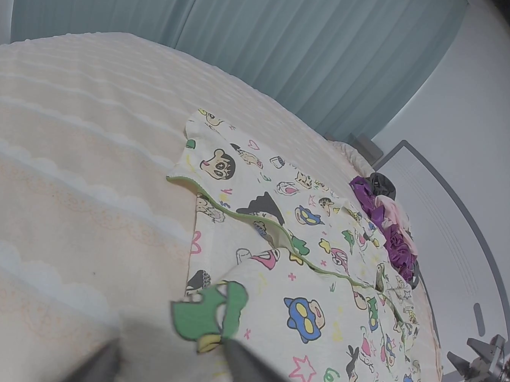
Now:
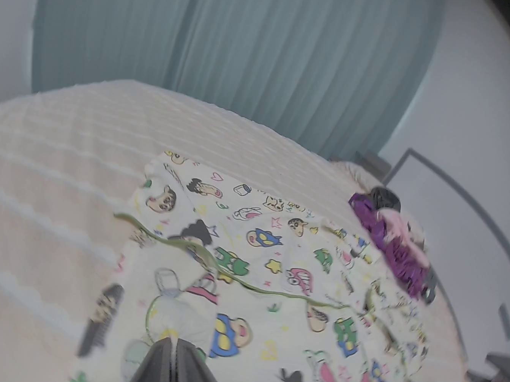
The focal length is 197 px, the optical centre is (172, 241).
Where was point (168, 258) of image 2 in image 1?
[242, 236]
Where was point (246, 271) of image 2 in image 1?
[307, 251]
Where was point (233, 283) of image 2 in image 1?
[303, 264]
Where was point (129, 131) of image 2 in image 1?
[148, 82]
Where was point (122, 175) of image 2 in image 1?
[159, 130]
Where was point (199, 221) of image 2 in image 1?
[266, 194]
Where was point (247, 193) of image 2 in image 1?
[282, 166]
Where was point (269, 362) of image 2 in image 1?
[338, 342]
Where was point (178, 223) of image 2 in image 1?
[242, 194]
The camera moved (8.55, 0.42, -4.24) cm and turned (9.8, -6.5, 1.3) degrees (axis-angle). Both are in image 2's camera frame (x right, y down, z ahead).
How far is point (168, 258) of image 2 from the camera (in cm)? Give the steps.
Match in image 1: (242, 236)
Lens distortion: small
With the camera's turn undone = (242, 236) rotated by (-9.8, 6.5, -1.3) degrees = (269, 269)
Shift in x = 269 - 168 = 101 px
Pixels from centre = 269 - 172 = 97 px
Depth = (focal length * move right - pixels from centre * move ahead) / shift = (197 * 8.55 - 97 * (-4.24)) / 101 = (1684.35 - (-411.28)) / 101 = 2095.63 / 101 = 20.7 cm
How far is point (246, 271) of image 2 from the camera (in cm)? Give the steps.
Match in image 1: (307, 251)
Lens distortion: too large to triangulate
Depth ~ 21.0 cm
